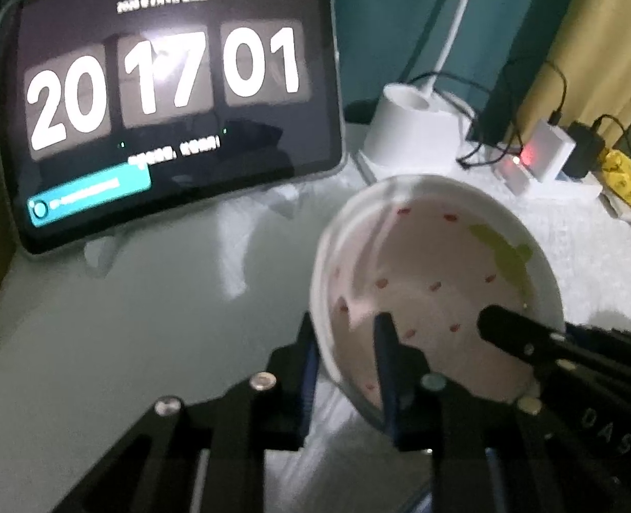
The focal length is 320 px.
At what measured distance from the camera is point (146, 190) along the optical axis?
6.86 inches

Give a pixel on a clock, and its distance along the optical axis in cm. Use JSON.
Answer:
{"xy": [168, 117], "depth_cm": 16.4}

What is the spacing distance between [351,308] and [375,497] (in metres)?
0.097

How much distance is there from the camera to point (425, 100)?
225mm

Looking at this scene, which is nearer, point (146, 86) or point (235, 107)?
point (146, 86)

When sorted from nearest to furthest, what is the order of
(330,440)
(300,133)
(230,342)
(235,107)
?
(330,440) < (230,342) < (235,107) < (300,133)

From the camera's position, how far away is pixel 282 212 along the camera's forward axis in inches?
8.49

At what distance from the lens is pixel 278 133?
0.202 metres

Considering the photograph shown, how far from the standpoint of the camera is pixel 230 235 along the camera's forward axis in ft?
0.651

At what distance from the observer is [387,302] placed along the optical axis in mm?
162

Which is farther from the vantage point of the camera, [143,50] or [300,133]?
[300,133]

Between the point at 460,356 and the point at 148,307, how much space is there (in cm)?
17.2

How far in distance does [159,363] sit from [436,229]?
0.162 meters

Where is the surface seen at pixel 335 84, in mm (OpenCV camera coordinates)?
(12, -125, 206)

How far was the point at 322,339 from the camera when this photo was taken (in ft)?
0.329

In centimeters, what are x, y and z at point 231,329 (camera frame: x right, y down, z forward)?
(-4.5, 3.9, 16.1)

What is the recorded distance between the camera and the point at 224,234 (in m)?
0.198

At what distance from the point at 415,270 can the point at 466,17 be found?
230 mm
